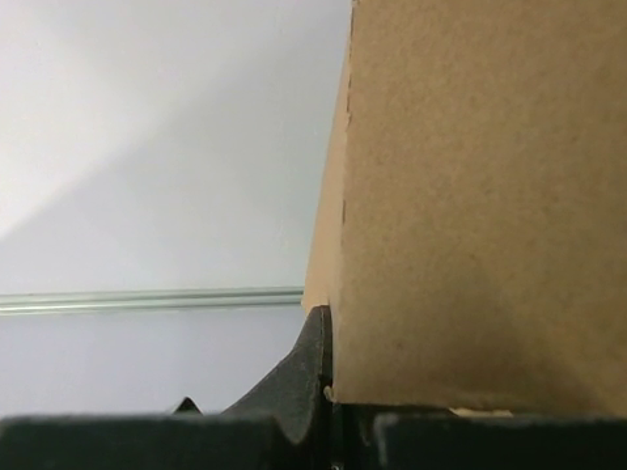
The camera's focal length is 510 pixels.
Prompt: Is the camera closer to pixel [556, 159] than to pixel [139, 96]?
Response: yes

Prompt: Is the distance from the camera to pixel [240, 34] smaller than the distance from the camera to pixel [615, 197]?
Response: no

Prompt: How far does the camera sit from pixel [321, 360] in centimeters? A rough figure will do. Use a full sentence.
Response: The camera sees pixel [321, 360] at a depth of 10 cm.

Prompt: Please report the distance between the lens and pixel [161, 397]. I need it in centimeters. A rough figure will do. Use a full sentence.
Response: Seen from the camera, pixel [161, 397] lies at a depth of 92 cm.

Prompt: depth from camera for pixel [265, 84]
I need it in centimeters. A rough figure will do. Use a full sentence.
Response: The distance between the lens and pixel [265, 84] is 65 cm.

